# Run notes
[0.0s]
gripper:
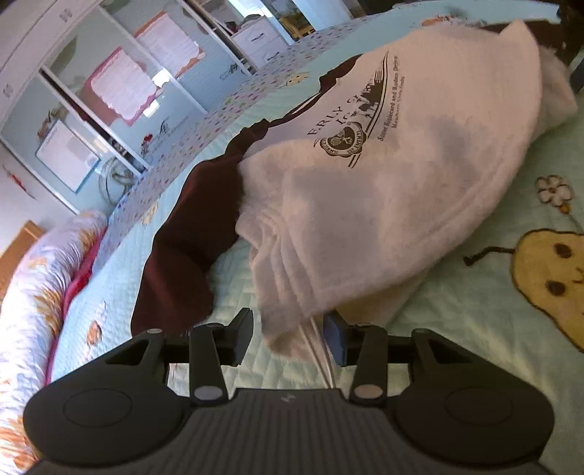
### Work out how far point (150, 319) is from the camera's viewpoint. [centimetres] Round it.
About 26 cm.

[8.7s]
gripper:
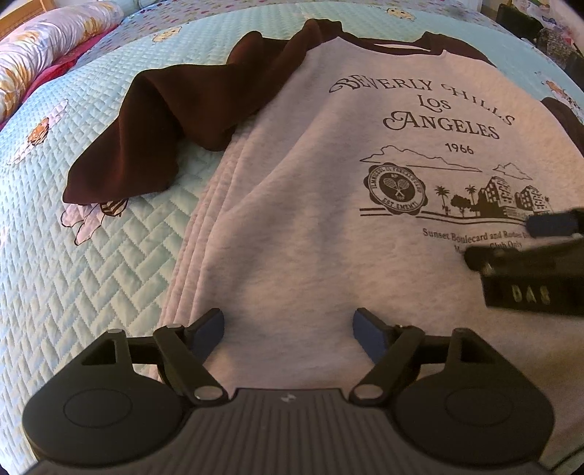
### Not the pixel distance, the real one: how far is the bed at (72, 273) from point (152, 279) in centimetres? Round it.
About 9 cm.

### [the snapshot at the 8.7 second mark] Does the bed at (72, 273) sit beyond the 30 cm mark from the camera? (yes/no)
No.

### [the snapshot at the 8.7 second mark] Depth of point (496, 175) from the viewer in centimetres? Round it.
About 18 cm.

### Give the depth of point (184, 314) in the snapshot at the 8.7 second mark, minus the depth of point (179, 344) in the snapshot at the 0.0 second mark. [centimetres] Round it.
6 cm.

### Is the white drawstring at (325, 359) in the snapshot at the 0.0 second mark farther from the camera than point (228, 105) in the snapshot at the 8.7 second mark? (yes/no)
No.

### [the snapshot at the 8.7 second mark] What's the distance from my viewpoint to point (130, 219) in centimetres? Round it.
About 20 cm.

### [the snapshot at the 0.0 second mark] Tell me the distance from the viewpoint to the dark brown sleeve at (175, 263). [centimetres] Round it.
About 27 cm.

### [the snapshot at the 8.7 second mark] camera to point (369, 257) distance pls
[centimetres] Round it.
About 16 cm.

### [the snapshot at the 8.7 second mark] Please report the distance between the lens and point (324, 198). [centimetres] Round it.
About 17 cm.

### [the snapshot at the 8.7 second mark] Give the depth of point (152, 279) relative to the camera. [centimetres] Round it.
About 17 cm.

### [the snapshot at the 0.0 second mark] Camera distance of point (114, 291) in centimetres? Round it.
About 54 cm.

